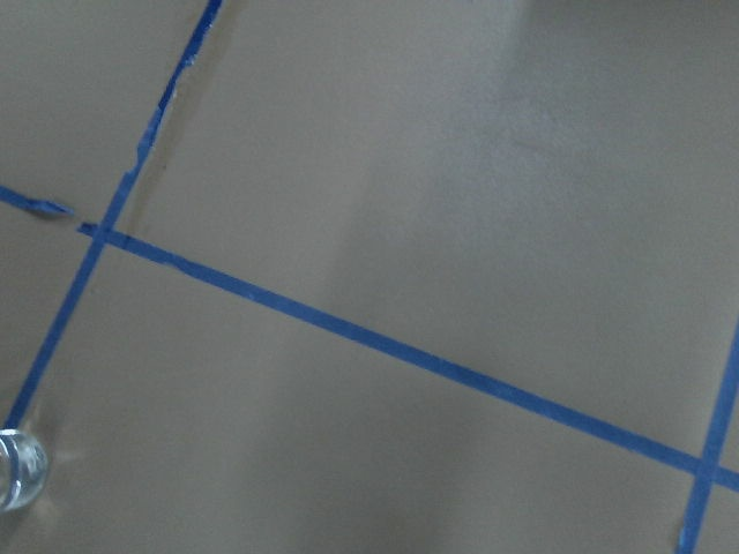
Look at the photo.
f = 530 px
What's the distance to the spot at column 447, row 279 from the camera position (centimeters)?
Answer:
34.0 centimeters
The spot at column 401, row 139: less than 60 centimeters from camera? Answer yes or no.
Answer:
yes
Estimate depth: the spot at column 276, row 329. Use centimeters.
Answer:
34.2 centimeters
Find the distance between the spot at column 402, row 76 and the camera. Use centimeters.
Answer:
36.8 centimeters
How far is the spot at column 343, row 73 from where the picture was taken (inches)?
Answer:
14.6 inches
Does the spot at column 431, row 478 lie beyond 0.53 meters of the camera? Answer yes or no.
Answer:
no
